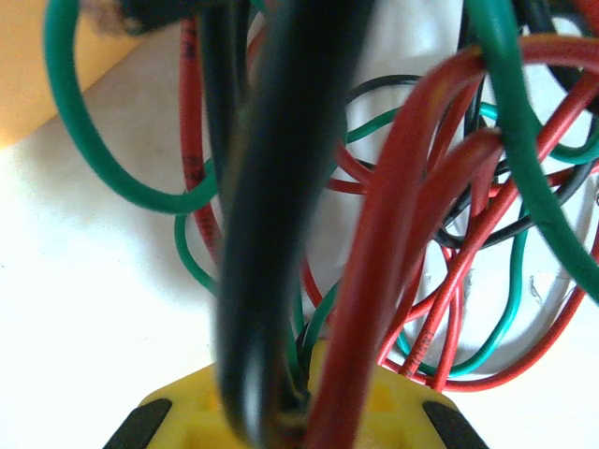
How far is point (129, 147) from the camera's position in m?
0.111

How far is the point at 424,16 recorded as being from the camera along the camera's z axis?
5.29 inches

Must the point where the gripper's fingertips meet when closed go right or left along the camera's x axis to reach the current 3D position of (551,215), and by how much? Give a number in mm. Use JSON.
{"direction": "right", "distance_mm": 35}

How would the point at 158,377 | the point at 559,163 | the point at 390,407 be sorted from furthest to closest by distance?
1. the point at 559,163
2. the point at 158,377
3. the point at 390,407

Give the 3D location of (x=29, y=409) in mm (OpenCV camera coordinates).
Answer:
(-68, 47, 94)

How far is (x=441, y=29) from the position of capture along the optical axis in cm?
13.4

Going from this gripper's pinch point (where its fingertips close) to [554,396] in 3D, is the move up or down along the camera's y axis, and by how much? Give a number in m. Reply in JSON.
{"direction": "down", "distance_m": 0.018}

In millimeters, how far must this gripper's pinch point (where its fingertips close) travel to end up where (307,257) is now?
30

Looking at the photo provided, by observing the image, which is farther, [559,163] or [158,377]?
[559,163]

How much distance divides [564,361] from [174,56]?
0.520ft

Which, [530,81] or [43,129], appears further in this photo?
[530,81]

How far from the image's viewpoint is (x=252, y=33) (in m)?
0.120

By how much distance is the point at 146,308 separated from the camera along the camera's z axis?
10.3 centimetres

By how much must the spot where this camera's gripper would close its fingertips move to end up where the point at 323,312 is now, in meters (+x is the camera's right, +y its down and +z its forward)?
(0.008, -0.010, 0.009)

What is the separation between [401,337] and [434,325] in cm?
1.4

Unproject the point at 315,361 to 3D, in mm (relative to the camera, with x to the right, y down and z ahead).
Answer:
(5, 29, 79)

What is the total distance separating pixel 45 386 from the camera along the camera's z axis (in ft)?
0.313

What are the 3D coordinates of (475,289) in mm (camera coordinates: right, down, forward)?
(58, 20, 116)

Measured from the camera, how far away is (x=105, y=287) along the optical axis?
10.2 centimetres

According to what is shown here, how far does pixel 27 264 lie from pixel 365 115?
11.1 cm

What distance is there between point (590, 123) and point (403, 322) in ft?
0.335

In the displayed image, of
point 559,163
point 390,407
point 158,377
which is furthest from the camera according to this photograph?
point 559,163

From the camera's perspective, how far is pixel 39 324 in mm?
98

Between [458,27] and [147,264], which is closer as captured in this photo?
[147,264]

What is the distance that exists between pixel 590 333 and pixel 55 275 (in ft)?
0.540

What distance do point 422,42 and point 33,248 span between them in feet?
0.469

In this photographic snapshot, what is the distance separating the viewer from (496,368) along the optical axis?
0.368ft
